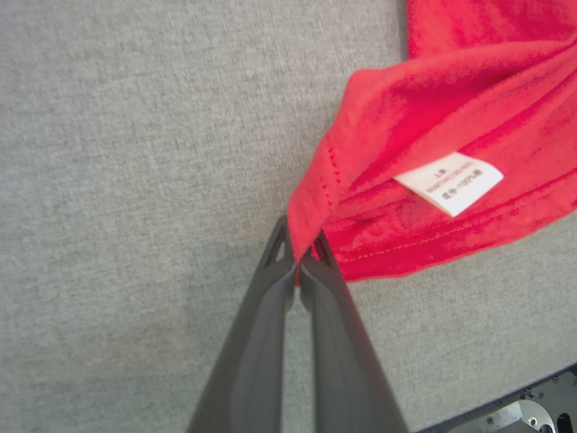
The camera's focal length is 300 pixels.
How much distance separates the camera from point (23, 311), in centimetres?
That's 10.5 cm.
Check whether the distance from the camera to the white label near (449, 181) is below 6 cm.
No
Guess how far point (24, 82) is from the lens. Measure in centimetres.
Depth: 10.6 cm.
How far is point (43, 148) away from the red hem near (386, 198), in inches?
Estimated: 5.2 in.
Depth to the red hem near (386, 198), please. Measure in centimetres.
11.6 cm from the camera.
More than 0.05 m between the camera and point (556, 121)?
Yes
